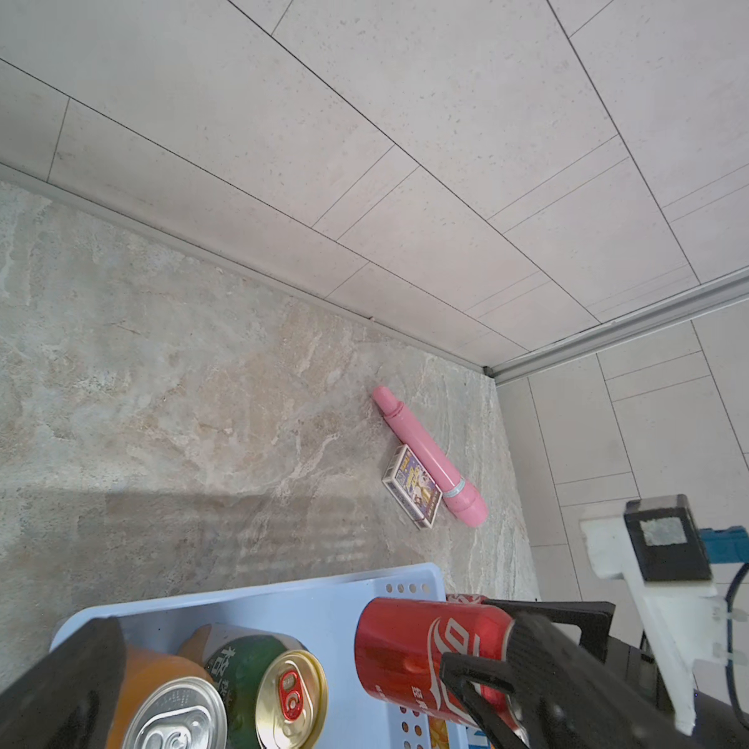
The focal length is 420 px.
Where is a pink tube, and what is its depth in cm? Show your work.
Position in the image: (463, 500)
Opposite edges: (372, 393), (482, 522)
Size in the image = sqrt((482 - 372)^2 + (522 - 393)^2) = 170 px
True size ≈ 22.6 cm
Depth = focal length * true size / size in the image = 420 * 22.6 / 170 = 55.8 cm
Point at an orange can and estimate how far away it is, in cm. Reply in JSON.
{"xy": [168, 706], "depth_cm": 19.9}
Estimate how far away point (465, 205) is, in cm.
43.5
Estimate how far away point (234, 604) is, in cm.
34.5
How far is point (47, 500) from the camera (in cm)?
28.5
